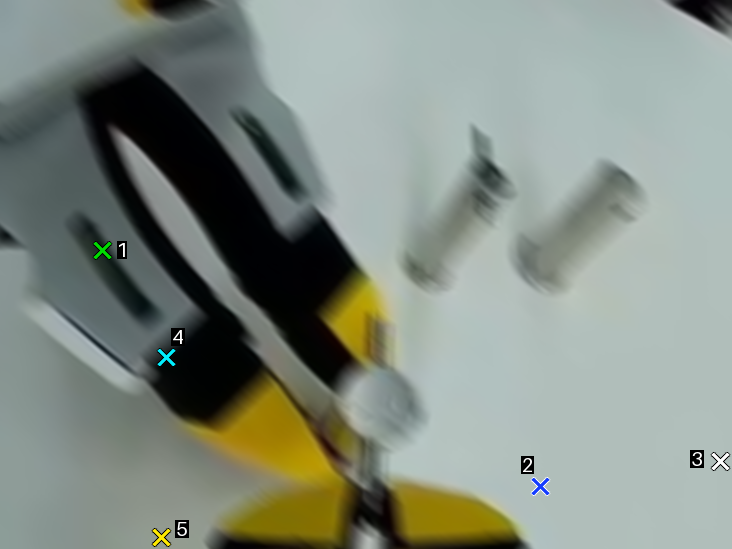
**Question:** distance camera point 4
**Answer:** 11.2 cm

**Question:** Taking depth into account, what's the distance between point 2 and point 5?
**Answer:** 13.6 cm

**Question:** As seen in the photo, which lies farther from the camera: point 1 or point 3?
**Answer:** point 3

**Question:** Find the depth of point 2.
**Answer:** 18.7 cm

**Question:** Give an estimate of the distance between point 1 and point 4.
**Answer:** 2.7 cm

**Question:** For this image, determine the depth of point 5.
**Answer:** 14.6 cm

